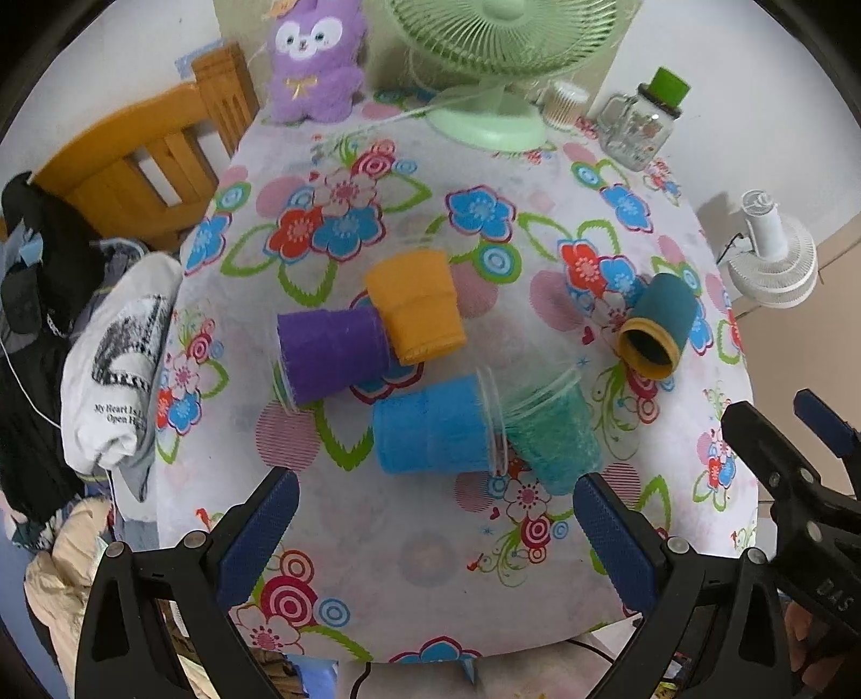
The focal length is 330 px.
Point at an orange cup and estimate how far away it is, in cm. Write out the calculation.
Pixel: (410, 287)
Edges: (381, 316), (456, 295)
Size in pixels = sqrt((456 - 381)^2 + (316 - 295)^2) = 78 px
Actual size ≈ 5.6 cm
Depth = focal length * actual size / size in pixels = 330 * 5.6 / 78 = 23.7 cm
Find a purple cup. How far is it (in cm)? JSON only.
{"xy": [330, 350], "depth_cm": 20.5}
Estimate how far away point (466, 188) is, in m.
0.32
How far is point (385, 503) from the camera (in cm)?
24.0
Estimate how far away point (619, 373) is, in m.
0.28
